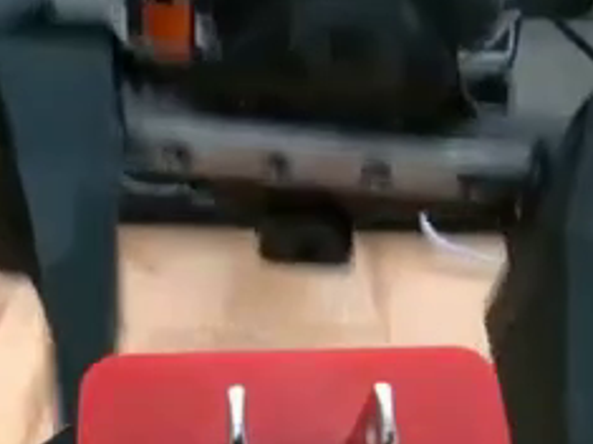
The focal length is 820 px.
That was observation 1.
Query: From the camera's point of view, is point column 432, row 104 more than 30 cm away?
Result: nope
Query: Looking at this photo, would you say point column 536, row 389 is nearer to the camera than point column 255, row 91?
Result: yep
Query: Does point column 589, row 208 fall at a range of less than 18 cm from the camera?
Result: yep
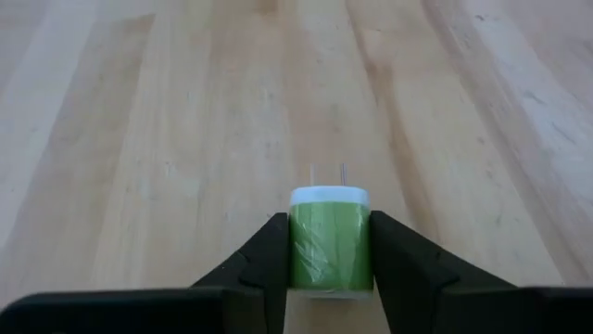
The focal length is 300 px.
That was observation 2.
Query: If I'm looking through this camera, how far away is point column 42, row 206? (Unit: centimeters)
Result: 15.9 cm
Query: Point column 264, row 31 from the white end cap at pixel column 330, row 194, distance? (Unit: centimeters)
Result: 16.1 cm
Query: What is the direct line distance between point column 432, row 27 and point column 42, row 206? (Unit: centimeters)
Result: 25.8 cm
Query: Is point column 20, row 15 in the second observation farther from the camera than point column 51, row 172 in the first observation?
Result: yep
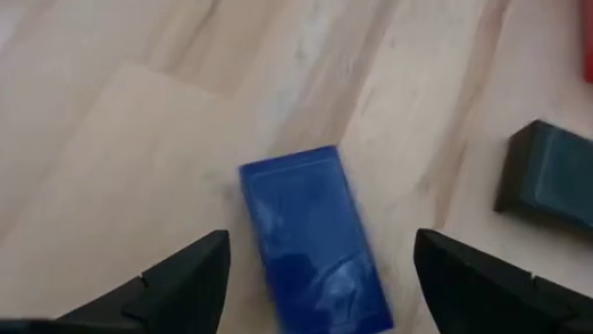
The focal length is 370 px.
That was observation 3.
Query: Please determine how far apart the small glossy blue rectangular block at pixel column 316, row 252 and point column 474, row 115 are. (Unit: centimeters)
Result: 8.9 cm
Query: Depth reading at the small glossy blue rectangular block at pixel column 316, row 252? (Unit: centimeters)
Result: 10.8 cm
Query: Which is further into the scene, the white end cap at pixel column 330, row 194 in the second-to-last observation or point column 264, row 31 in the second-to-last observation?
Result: point column 264, row 31 in the second-to-last observation
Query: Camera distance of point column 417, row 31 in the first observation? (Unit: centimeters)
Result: 16.3 cm
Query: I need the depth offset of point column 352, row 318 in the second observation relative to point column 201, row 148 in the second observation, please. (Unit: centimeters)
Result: -5.0 cm
